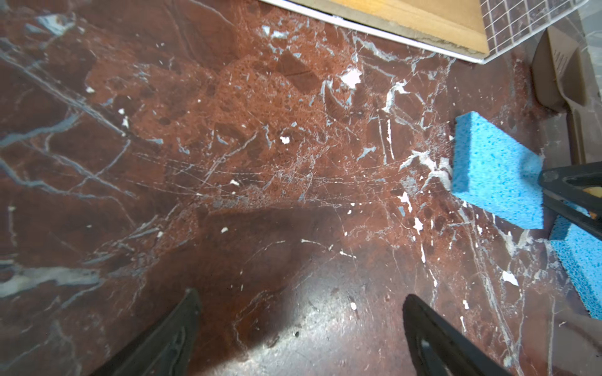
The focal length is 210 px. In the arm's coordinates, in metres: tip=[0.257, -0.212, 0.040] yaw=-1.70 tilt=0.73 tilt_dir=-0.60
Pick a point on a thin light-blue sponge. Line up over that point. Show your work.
Thin light-blue sponge: pixel (496, 166)
Going straight down, the gripper lands at: (275, 288)
Error right in the image: about 0.211 m
Error up in the image: about 0.086 m
Image right, in the arm's axes = (cos(yaw), sin(yaw)) = (cos(-1.70), sin(-1.70)) = (-0.129, -0.992)
Image up, in the arm's axes = (-sin(yaw), cos(yaw)) = (0.992, -0.129)
Move = error right * image right + error up * image up = 0.211 * (-0.129, -0.992) + 0.086 * (0.992, -0.129) = (0.058, -0.220) m
New position = tip + move = (0.257, -0.212) + (0.058, -0.220) = (0.315, -0.432) m
Length of the move = sqrt(0.058^2 + (-0.220)^2) = 0.228 m
Lined up before moving (within 0.02 m)? 0.228 >= 0.02, so no
